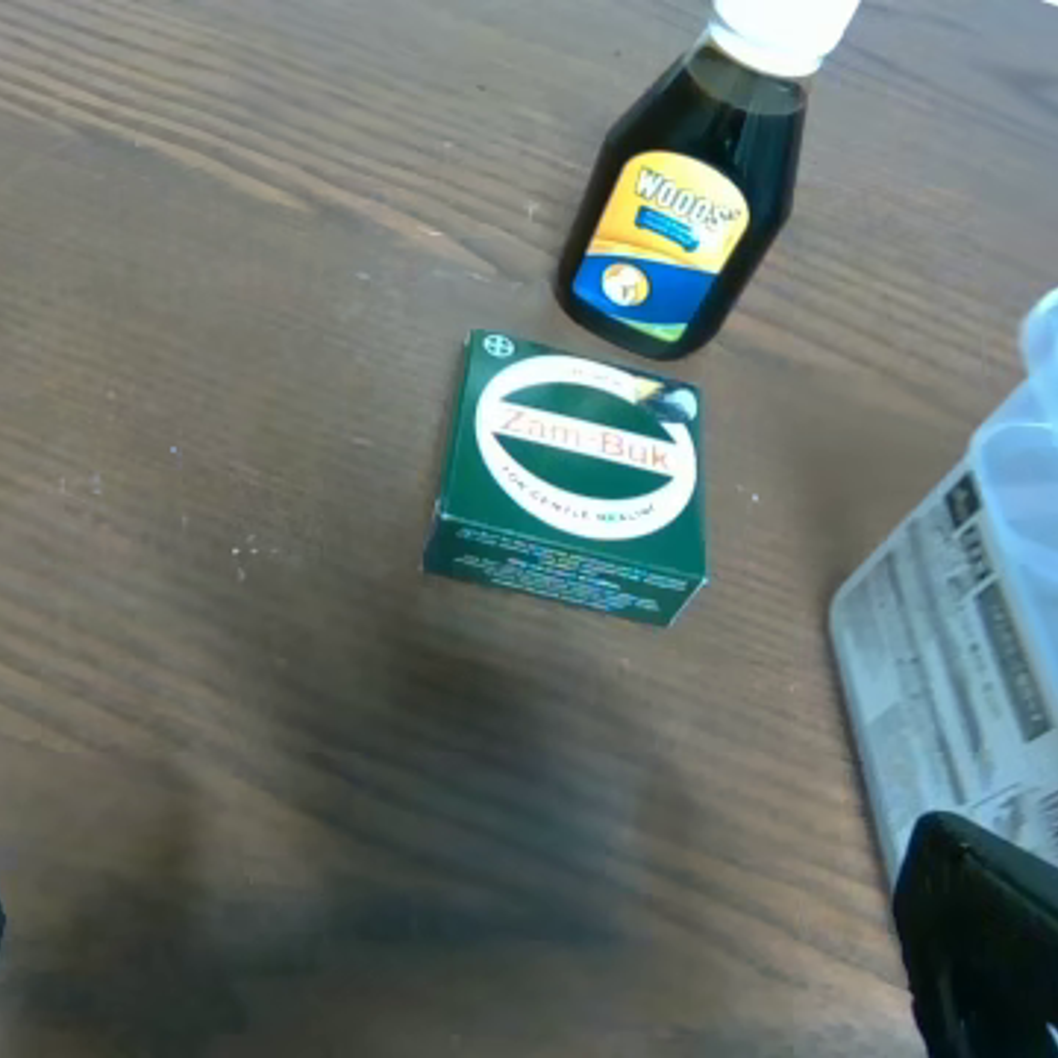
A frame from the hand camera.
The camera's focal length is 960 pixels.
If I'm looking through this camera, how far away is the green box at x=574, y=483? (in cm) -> Roughly 22.6 cm from the viewpoint.
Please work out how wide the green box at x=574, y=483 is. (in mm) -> About 64 mm.
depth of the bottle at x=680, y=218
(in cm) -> Approximately 25.3 cm.
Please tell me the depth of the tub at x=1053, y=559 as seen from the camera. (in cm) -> The tub at x=1053, y=559 sits about 16.4 cm away.
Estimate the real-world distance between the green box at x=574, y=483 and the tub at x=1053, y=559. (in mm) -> Estimated: 98 mm.
